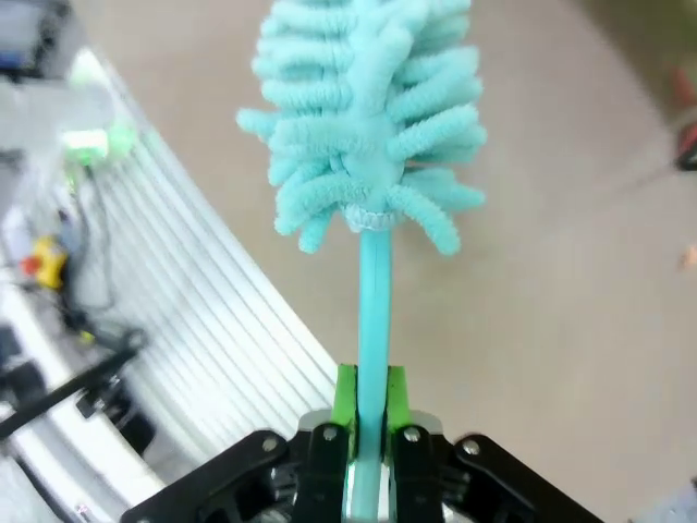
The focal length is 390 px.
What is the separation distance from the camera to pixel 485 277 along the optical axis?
0.34 metres

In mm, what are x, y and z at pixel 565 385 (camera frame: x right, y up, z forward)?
(217, -113, 338)

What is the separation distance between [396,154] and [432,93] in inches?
0.79

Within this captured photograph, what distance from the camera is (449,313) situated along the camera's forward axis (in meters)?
0.35

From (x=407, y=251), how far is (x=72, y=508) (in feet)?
3.79

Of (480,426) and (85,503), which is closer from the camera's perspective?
(480,426)

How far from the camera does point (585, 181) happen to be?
295 millimetres

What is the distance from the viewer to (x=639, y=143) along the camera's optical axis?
0.894 ft

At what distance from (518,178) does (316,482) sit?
0.993 feet

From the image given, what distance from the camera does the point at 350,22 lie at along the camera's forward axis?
97mm

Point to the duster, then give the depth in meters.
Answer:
[365,120], 0.101 meters

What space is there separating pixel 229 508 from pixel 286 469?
0.02m

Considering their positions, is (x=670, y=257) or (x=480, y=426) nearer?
(x=670, y=257)

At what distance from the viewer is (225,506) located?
84 millimetres

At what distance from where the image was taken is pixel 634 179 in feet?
0.92

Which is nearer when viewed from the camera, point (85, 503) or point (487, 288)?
point (487, 288)

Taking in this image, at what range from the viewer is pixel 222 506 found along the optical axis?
0.274 ft

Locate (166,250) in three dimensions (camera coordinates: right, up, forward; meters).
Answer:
(-0.287, 0.033, 0.578)
